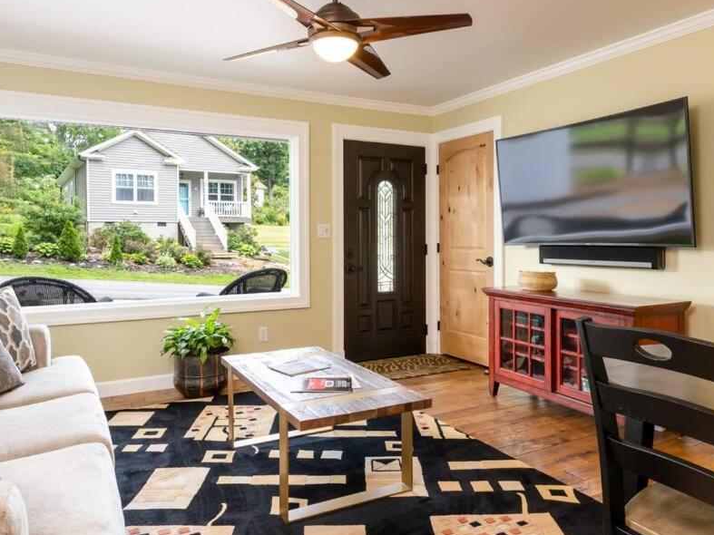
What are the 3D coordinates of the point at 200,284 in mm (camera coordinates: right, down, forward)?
(-1771, 188, 5895)

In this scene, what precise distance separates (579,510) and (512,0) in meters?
2.50

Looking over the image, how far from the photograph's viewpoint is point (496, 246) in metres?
4.45

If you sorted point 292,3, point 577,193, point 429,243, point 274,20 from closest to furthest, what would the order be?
1. point 292,3
2. point 274,20
3. point 577,193
4. point 429,243

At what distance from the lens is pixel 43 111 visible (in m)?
3.56

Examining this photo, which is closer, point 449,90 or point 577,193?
point 577,193

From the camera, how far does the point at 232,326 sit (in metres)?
4.30

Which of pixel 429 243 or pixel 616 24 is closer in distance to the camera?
pixel 616 24

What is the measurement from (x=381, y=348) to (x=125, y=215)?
3.02 metres

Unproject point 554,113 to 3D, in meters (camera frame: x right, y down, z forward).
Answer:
(1.48, -1.15, 3.91)

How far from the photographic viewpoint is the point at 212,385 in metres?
3.76

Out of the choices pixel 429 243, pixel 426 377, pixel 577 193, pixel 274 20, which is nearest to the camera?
pixel 274 20

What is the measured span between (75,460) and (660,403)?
1.64m

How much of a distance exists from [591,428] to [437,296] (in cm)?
219

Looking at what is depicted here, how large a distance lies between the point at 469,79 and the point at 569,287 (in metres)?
1.82

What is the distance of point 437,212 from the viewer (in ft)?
16.8

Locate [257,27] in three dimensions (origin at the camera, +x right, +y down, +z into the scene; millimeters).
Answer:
(-604, -1452, 3113)

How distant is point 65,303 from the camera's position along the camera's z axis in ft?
12.6

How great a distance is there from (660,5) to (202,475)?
3.43 meters

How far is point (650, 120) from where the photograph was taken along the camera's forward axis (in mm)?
3103

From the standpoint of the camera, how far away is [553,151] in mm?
3730

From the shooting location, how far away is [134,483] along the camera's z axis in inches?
95.3
